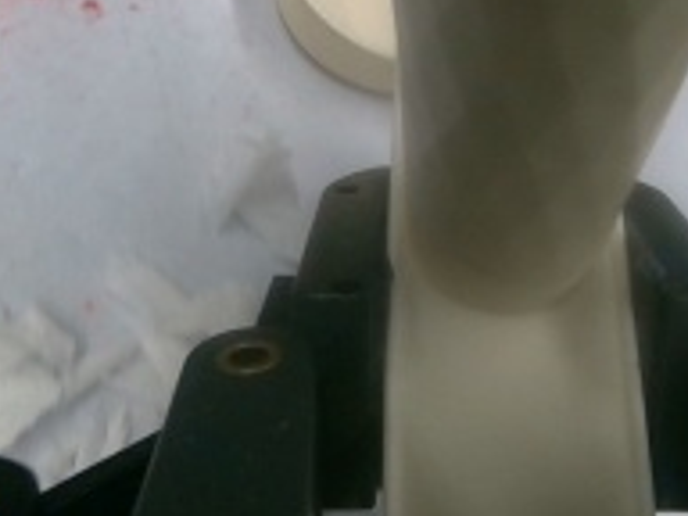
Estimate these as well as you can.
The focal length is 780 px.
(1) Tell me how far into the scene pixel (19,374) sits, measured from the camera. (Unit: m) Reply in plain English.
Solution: Around 0.164 meters.
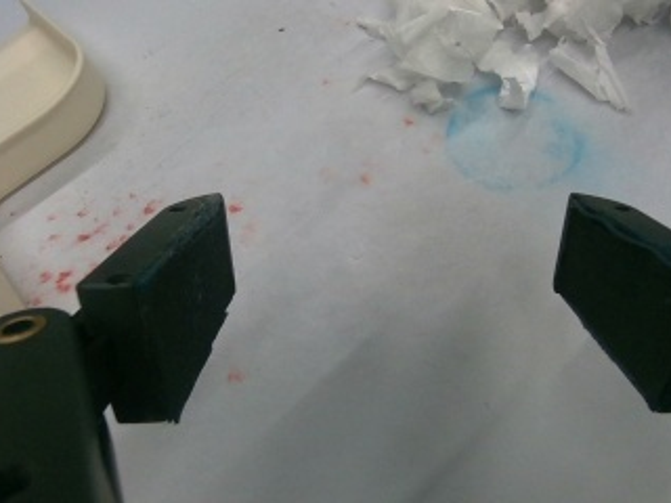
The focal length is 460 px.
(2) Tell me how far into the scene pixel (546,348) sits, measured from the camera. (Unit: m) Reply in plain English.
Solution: Around 0.116 meters.
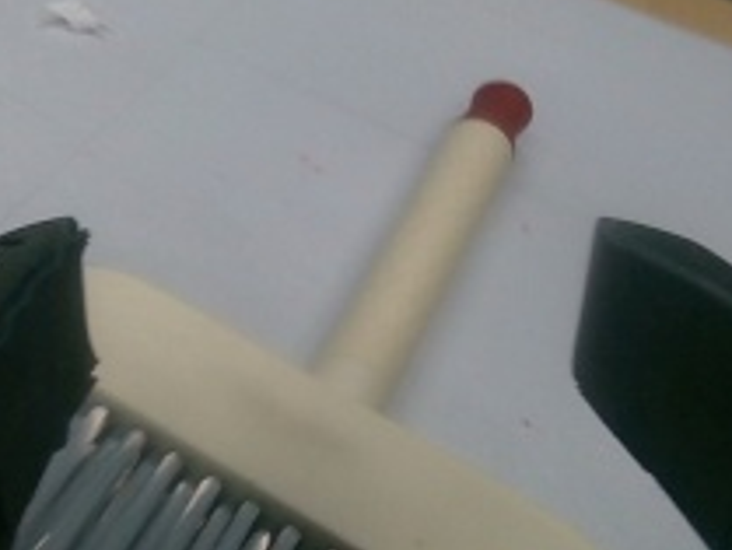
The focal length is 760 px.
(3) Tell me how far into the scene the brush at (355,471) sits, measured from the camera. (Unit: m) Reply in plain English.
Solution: Around 0.164 meters.
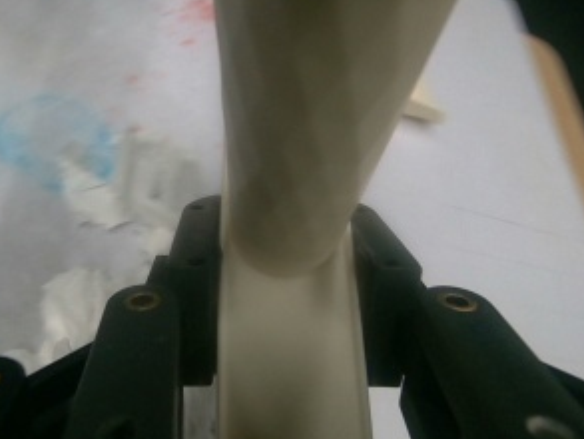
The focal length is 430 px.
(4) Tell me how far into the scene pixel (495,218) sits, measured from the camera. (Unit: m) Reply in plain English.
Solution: Around 0.311 meters.
